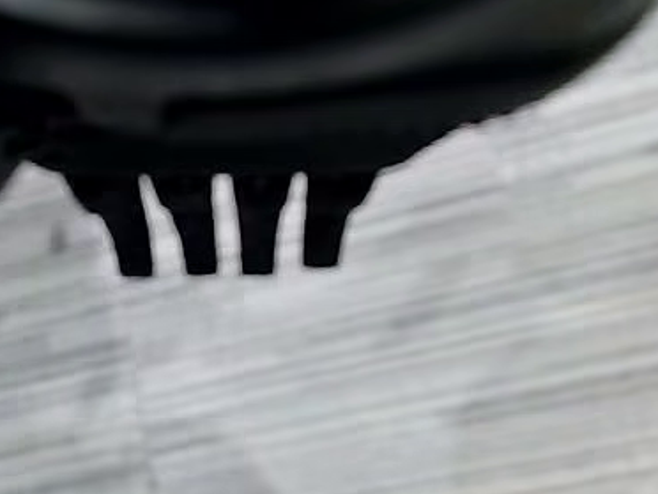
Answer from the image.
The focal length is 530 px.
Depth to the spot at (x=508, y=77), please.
6.6 centimetres
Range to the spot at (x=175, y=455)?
63.8 centimetres
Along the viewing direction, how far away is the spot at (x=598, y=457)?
56.9 centimetres
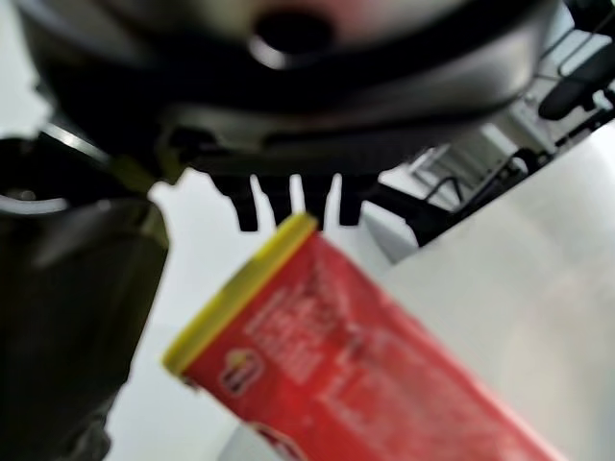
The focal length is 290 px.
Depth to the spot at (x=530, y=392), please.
21.9 centimetres
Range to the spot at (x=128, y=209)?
5.8 centimetres
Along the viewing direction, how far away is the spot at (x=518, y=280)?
32.4 centimetres
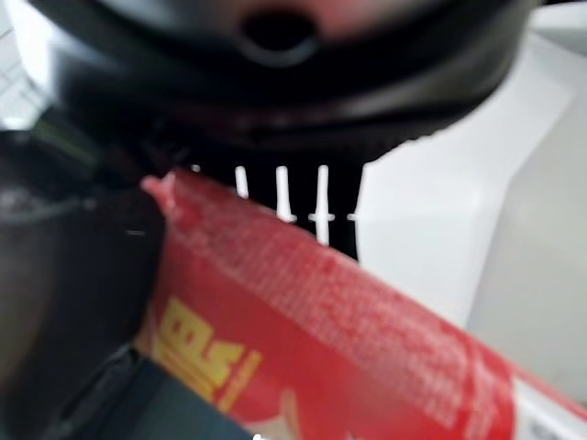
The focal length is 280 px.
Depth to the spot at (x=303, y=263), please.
7.6 centimetres
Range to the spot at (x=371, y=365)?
6.4 centimetres
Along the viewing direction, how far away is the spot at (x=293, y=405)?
7.0 centimetres
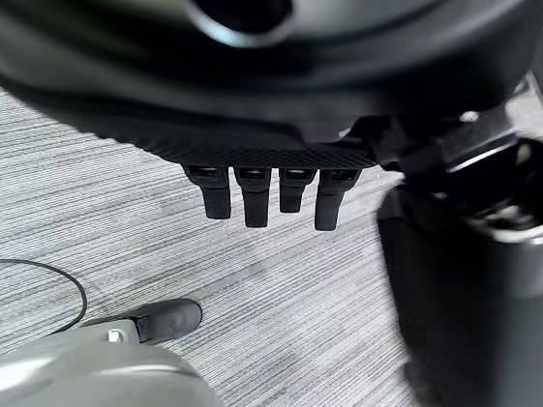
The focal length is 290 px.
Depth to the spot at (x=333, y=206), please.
18.8 centimetres
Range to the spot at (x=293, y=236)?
65.6 centimetres
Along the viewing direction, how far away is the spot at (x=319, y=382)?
63.1 centimetres
